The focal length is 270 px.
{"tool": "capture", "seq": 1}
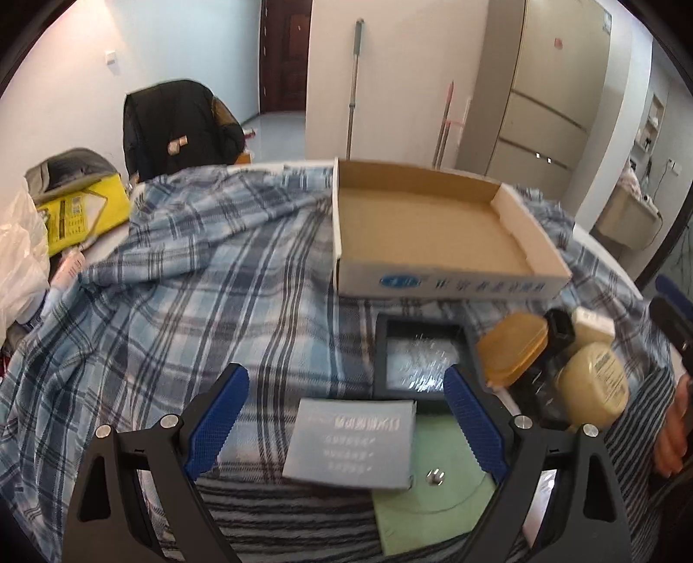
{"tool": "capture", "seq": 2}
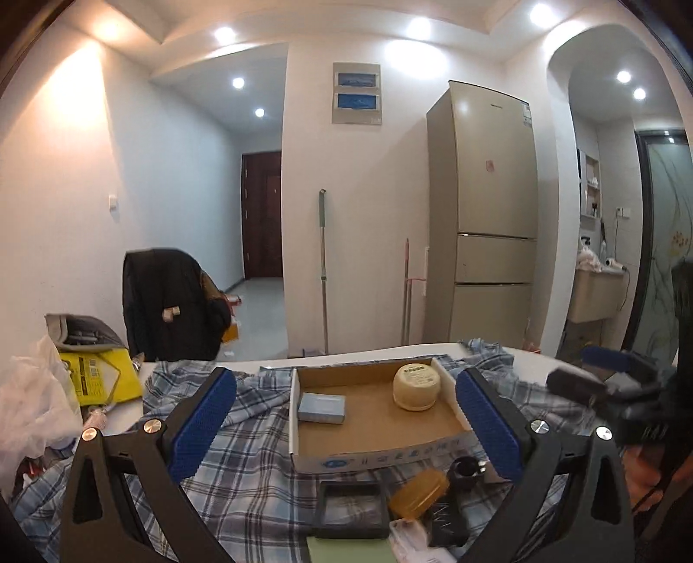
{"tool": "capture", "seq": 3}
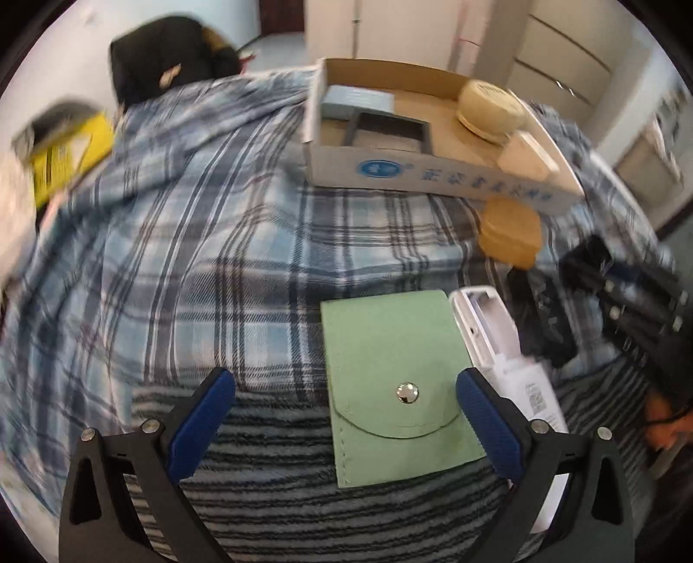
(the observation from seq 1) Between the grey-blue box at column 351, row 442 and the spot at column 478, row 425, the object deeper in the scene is the grey-blue box at column 351, row 442.
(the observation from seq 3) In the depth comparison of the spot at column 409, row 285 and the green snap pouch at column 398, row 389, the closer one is the green snap pouch at column 398, row 389.
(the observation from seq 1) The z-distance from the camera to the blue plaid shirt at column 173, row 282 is 8 inches.
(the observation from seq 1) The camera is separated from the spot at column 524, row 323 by 7 inches.
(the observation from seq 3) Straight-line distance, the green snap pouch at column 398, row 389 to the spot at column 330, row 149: 5 inches.
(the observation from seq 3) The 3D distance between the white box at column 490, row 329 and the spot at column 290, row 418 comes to 4 inches.
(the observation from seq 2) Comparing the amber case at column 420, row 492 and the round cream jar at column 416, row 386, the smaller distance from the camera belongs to the amber case.
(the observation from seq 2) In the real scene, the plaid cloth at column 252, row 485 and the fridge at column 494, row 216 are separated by 55 inches, point to point.
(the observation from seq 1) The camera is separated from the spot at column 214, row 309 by 8 inches.
